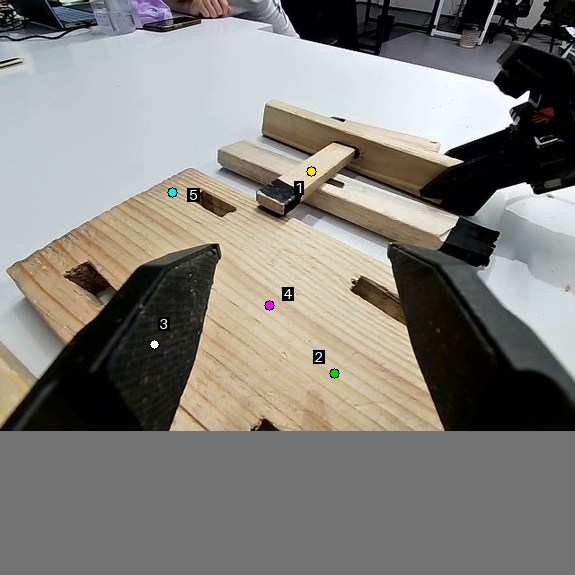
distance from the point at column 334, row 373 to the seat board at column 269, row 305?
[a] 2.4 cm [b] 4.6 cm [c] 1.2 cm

b

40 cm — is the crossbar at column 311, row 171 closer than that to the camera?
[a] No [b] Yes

b

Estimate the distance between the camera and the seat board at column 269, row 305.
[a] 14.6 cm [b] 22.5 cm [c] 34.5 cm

a

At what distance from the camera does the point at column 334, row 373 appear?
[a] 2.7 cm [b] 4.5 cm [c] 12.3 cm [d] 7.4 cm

c

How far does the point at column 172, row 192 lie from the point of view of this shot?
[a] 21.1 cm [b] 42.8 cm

a

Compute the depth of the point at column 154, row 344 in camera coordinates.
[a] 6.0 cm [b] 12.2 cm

a

